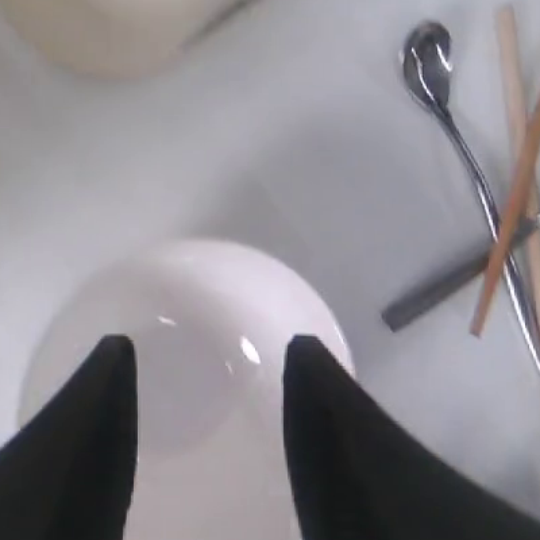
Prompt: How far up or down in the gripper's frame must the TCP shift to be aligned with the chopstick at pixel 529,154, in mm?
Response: Down 20 mm.

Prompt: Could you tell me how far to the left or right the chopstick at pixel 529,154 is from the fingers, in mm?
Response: Right 160 mm.

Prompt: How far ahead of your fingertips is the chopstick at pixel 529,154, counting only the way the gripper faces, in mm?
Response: 217 mm.

